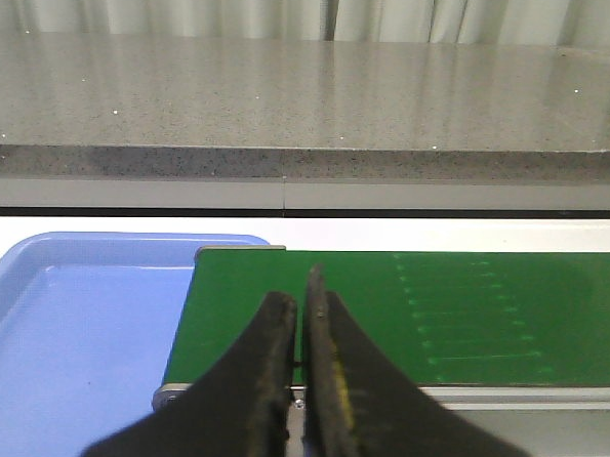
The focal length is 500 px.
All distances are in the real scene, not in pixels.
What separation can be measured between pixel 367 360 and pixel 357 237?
51.9cm

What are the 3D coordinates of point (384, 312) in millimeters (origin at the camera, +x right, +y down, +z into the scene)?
(60, 62, 378)

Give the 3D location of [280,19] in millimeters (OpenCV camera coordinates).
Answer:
(-54, -458, 1090)

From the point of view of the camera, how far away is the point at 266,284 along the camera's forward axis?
0.407 m

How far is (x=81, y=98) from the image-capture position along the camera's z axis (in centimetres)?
71.7

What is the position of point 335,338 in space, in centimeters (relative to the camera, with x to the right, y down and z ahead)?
(0.5, 1.9, 9.0)

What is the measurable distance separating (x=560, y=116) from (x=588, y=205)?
0.448 feet

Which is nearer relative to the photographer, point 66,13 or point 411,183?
point 411,183

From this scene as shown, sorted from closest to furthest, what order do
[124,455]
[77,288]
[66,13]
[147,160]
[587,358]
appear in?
[124,455] < [587,358] < [77,288] < [147,160] < [66,13]

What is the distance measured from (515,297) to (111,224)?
45.2 cm

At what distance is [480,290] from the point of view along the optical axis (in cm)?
40.1

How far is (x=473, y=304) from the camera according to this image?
1.264 ft

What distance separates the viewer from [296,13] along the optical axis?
1081 mm

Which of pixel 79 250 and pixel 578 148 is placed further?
pixel 578 148

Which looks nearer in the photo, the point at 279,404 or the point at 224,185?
the point at 279,404

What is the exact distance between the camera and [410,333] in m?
0.359

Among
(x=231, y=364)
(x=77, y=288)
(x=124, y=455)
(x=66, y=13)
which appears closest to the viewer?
(x=124, y=455)

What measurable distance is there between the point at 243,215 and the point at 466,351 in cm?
35.8

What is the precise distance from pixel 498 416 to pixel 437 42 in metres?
0.950

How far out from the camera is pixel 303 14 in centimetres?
108.1

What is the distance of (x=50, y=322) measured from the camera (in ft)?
1.505

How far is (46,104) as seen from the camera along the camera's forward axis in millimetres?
695

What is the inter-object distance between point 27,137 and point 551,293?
57.2 centimetres
